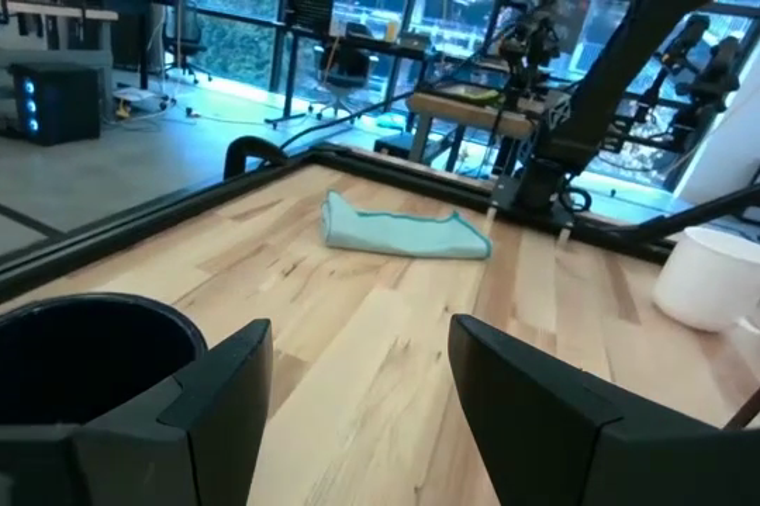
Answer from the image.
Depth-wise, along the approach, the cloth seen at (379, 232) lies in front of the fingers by 43 cm.
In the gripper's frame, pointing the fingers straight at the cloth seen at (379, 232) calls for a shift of 6 cm right and 10 cm down.
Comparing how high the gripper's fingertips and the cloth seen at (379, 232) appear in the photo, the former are lower.
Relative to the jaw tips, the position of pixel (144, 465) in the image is lower.
